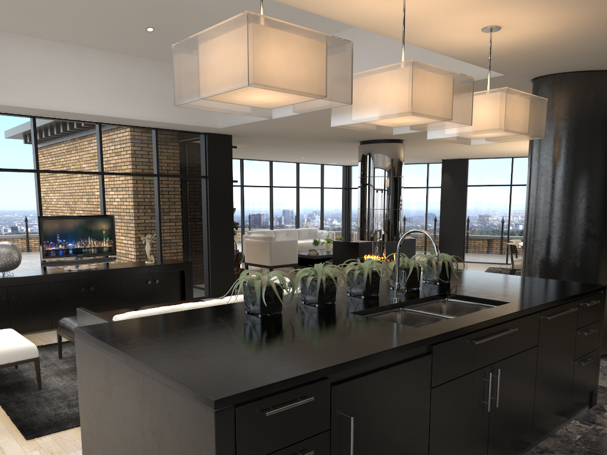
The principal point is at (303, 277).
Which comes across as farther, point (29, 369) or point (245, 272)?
point (29, 369)

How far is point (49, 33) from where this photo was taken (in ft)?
20.2

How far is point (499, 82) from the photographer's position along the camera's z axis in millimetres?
4908

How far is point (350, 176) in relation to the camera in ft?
54.0

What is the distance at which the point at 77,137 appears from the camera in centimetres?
726

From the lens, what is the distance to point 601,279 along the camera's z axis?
4716 mm

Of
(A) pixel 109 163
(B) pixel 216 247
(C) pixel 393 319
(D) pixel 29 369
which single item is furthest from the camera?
(B) pixel 216 247

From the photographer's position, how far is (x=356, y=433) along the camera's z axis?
1.95m

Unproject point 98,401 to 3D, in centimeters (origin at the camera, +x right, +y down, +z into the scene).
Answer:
(-87, 53, 223)

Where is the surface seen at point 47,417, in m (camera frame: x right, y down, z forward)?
(-1.93, 1.06, 3.96)

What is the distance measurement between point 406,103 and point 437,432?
1.54m

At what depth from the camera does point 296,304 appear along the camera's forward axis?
2.89 m

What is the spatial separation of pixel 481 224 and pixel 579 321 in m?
11.0

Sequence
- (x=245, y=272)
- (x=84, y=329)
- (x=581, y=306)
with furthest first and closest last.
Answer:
1. (x=581, y=306)
2. (x=245, y=272)
3. (x=84, y=329)

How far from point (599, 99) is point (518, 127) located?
6.16ft

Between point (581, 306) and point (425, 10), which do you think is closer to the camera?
point (425, 10)

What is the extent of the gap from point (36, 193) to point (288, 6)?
408cm

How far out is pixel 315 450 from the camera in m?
1.81

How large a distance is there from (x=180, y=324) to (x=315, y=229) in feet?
43.0

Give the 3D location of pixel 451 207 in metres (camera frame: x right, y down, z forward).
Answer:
(3.96, -1.87, 13.97)

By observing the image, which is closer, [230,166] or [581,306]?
[581,306]

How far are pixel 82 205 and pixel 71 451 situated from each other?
4.77m

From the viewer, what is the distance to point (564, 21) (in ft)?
10.6
